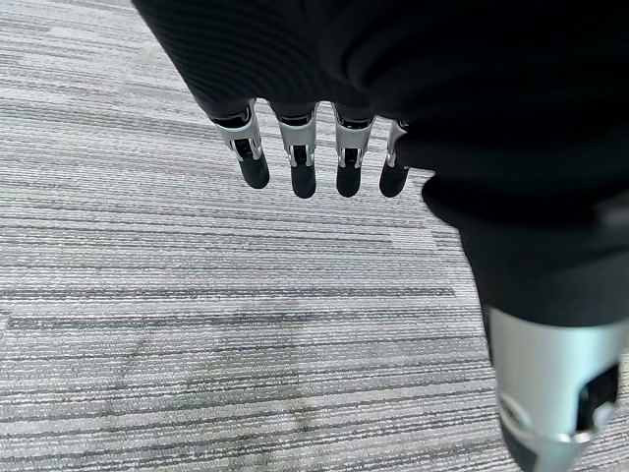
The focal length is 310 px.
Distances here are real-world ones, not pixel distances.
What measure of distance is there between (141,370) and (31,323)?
102 millimetres

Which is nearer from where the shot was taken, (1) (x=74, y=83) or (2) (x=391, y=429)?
(2) (x=391, y=429)

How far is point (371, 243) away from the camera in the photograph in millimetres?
414

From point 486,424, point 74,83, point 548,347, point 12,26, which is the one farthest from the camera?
point 12,26

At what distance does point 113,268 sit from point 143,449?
17.0cm

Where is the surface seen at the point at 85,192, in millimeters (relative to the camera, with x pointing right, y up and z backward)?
(-270, 70, -352)

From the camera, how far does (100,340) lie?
0.873ft

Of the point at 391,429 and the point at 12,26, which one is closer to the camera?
the point at 391,429

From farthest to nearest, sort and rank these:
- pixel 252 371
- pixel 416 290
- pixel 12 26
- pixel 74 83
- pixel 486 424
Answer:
pixel 12 26
pixel 74 83
pixel 416 290
pixel 486 424
pixel 252 371

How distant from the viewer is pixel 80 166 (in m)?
0.370

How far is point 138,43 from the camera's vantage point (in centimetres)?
54.7

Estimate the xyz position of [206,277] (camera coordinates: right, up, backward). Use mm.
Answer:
(-122, -26, -326)

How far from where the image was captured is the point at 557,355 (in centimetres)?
6.6

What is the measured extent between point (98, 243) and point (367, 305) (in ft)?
0.967

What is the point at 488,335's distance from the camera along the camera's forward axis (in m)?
0.079

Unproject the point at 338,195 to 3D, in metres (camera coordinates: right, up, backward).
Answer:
(0.025, 0.086, -0.451)

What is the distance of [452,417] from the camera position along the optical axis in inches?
11.96

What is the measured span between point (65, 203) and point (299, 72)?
0.379 metres

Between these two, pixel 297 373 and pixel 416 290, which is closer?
pixel 297 373

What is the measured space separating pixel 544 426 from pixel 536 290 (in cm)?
3.9

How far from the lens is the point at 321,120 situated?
547mm

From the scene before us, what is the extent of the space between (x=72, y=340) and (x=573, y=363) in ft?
1.093

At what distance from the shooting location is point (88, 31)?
0.534 m
